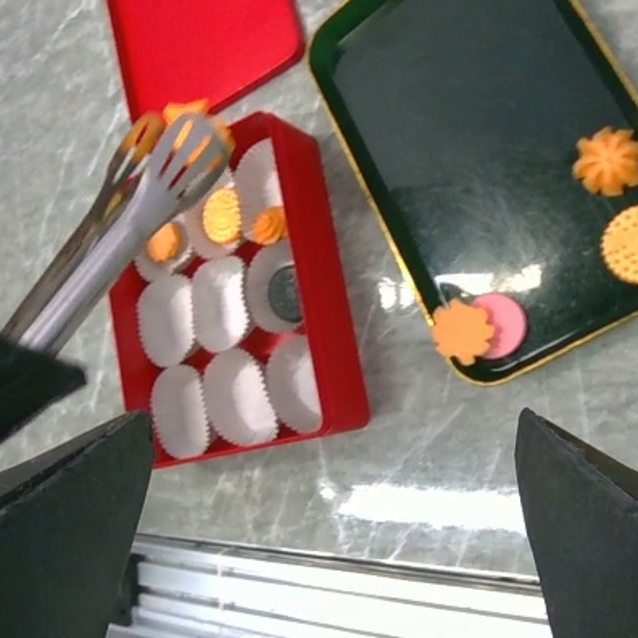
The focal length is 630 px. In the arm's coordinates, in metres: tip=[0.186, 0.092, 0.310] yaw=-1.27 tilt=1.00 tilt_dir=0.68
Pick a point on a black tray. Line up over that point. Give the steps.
Black tray: pixel (469, 145)
Going straight down, the gripper lands at: (583, 384)
Offset right in the picture ~ -0.076 m
Offset up in the picture ~ 0.169 m
Picture right, in the arm's axes = (cos(yaw), sin(yaw)) = (cos(-1.27), sin(-1.27)) = (0.296, -0.955)
Picture up, in the arm's axes = (-sin(yaw), cos(yaw)) = (0.955, 0.296)
Move = offset right * picture right + offset up * picture up = -0.076 * (0.296, -0.955) + 0.169 * (0.955, 0.296) = (0.139, 0.123) m
Target = tip + move = (0.186, 0.092) + (0.139, 0.123) = (0.325, 0.215) m
Length of the move = sqrt(0.139**2 + 0.123**2) = 0.186 m
Already lined up (within 0.02 m)? 0.186 >= 0.02, so no
